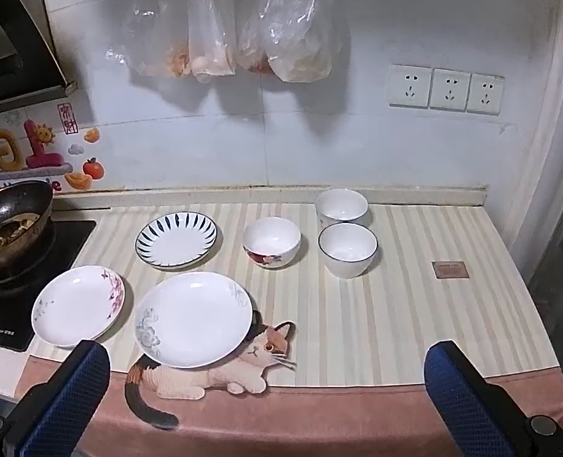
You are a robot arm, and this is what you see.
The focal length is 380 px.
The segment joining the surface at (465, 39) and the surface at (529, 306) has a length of 21.6 inches.
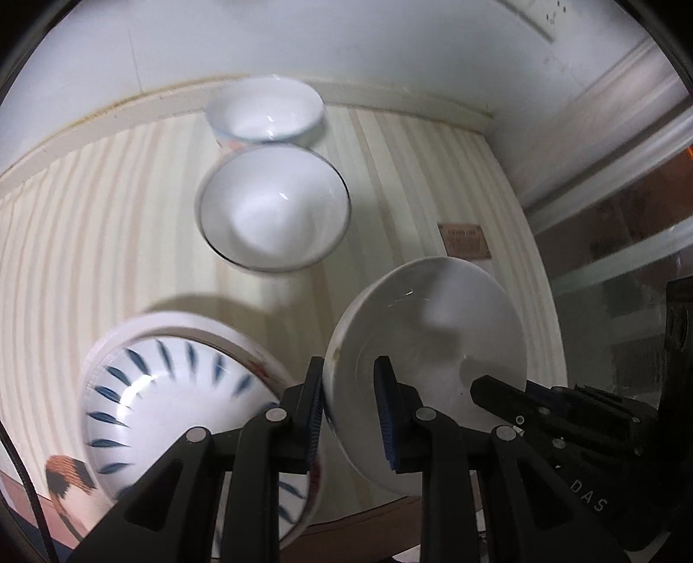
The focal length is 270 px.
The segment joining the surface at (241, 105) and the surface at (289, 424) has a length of 12.0 inches.
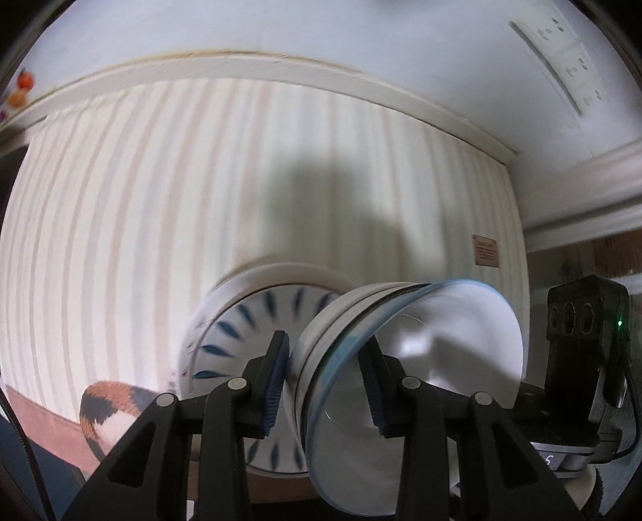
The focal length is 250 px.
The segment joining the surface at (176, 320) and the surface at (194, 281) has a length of 1.6 inches.
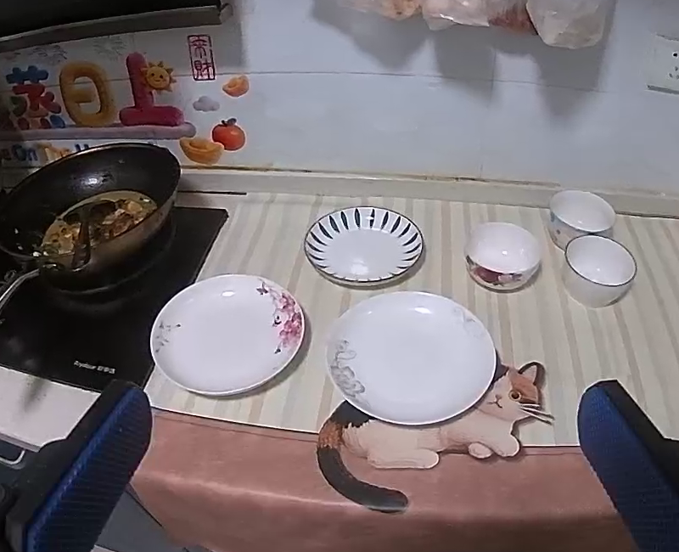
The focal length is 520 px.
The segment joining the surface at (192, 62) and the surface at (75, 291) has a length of 16.2 inches.
